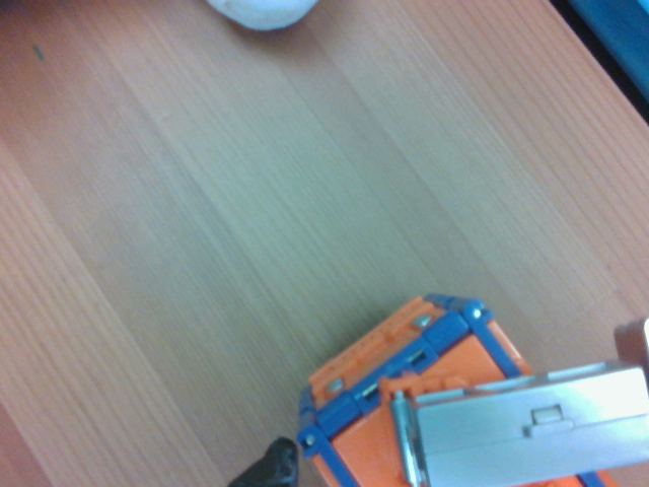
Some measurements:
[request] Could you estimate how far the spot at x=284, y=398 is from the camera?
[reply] 0.188 m.
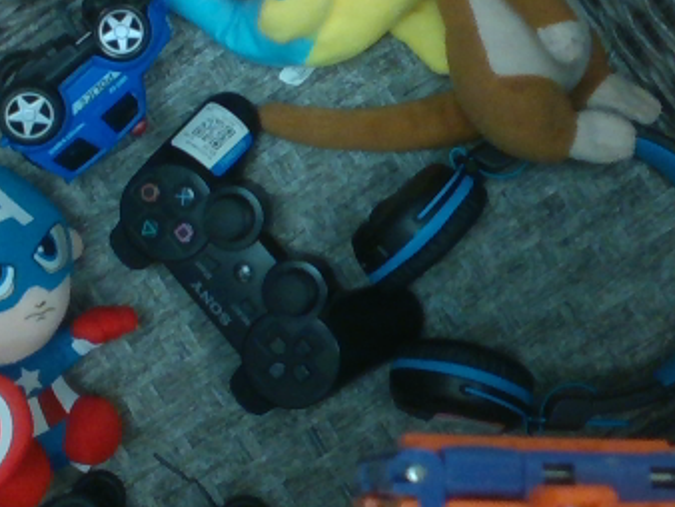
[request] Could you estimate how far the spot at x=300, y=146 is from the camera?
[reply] 0.426 m.
